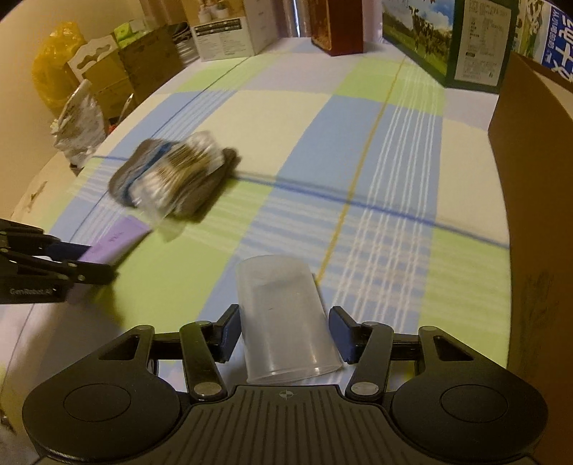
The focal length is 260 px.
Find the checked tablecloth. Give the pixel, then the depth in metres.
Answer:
[358, 161], 0.235 metres

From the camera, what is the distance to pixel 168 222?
232 millimetres

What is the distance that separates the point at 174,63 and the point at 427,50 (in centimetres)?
116.5

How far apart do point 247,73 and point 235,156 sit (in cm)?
23.6

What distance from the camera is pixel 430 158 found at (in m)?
0.23

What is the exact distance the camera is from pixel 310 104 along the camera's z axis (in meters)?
0.30

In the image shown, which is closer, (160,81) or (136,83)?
(136,83)

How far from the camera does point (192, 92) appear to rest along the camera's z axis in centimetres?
37.6

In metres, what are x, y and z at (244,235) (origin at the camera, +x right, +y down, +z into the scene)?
(-0.032, -0.010, 0.212)

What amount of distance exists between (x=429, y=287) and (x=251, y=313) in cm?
12.1

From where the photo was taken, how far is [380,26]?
41.7cm

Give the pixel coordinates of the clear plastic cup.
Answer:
(286, 322)

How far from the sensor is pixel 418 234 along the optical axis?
0.19m

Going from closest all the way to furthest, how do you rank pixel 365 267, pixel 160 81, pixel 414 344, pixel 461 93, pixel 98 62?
pixel 414 344, pixel 365 267, pixel 461 93, pixel 98 62, pixel 160 81

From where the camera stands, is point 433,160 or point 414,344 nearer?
point 414,344

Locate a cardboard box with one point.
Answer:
[537,178]

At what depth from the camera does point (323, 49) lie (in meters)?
0.39

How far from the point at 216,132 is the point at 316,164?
0.14 meters

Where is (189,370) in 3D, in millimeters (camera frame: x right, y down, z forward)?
(-26, 33, 65)

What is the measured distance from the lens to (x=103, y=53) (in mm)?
846
